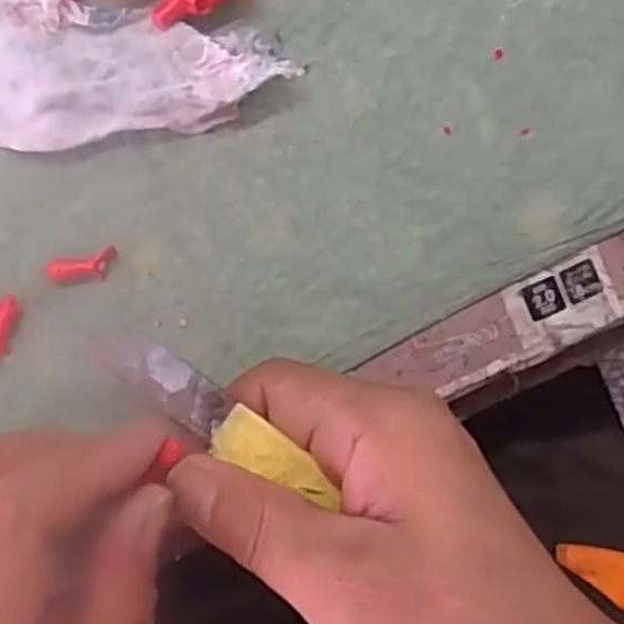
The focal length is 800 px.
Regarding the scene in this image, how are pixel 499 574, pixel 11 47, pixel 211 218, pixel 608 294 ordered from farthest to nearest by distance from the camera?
pixel 608 294 → pixel 211 218 → pixel 11 47 → pixel 499 574

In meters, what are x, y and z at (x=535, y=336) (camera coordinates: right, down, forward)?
(0.078, 0.008, 0.289)

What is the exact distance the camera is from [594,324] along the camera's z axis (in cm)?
29.0

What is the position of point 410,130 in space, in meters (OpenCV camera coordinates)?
(0.033, -0.062, 0.273)

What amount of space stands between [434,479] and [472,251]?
3.88 inches

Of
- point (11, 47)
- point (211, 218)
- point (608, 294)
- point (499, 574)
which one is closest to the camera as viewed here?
point (499, 574)

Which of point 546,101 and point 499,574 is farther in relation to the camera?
point 546,101

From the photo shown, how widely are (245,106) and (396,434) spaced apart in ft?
0.391

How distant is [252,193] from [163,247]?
0.114 feet

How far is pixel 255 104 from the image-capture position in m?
0.263

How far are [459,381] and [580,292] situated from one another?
0.053 meters

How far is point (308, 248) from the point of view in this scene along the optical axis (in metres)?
0.271

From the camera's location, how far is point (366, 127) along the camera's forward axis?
0.886 ft

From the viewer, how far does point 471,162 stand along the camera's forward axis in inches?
10.93

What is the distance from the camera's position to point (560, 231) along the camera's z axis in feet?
0.931

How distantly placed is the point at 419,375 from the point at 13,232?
0.477ft

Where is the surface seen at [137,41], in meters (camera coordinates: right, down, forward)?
(-0.055, -0.085, 0.244)

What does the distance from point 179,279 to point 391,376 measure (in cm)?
8.1

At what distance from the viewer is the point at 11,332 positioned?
0.256 meters

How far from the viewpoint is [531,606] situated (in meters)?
0.200

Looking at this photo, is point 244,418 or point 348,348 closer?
point 244,418

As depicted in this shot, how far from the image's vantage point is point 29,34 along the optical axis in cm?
23.6

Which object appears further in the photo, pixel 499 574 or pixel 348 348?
pixel 348 348
